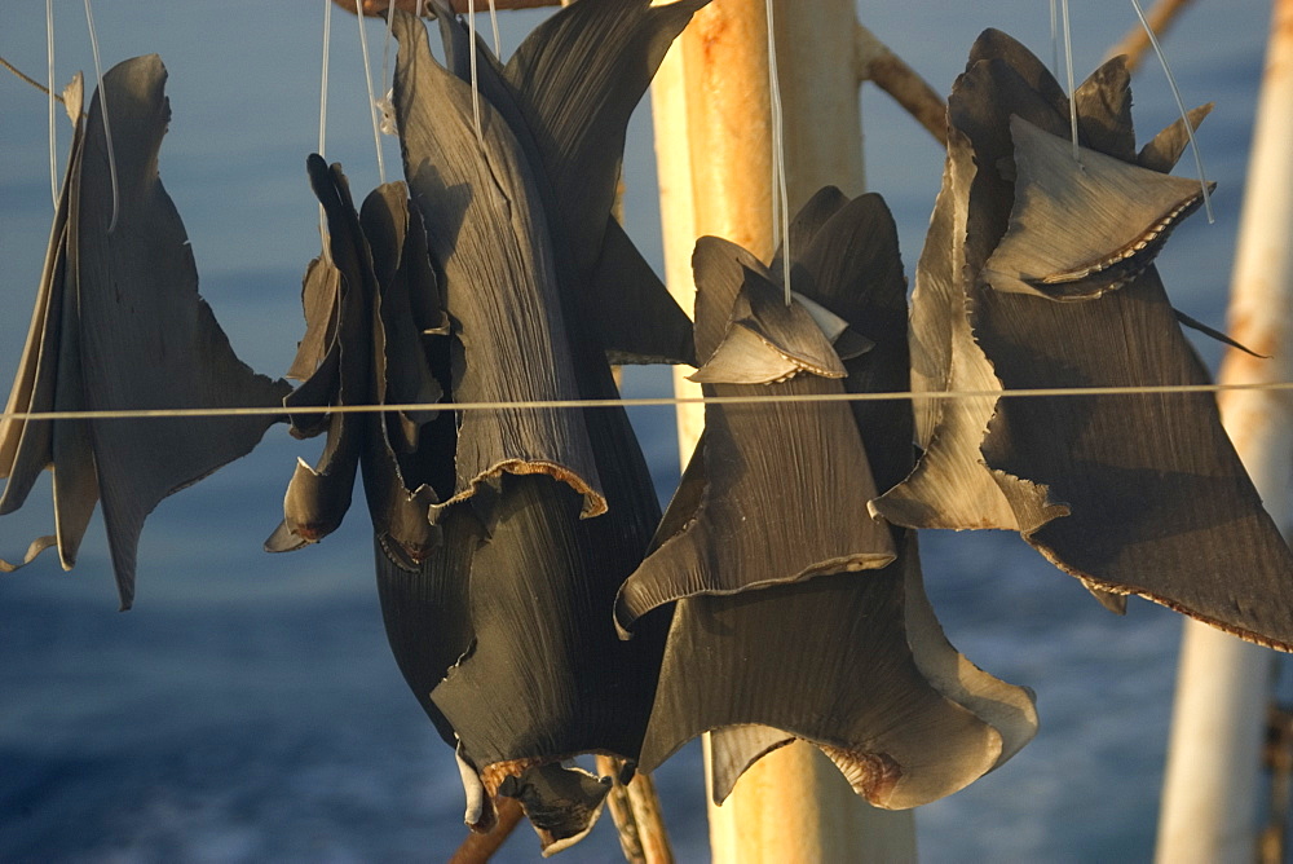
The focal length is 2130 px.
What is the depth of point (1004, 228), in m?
1.299
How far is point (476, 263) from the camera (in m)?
1.301
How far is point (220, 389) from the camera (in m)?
1.365
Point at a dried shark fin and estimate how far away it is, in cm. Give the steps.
Position in the image: (870, 616)
Opposite edges: (808, 233), (860, 792)
Apparent size = sqrt((860 - 808)^2 + (792 - 233)^2) = 561 px
Physical size: about 35.0 cm
Distance from the camera = focal length * physical size / apparent size = 2130 * 35.0 / 561 = 132.9 cm
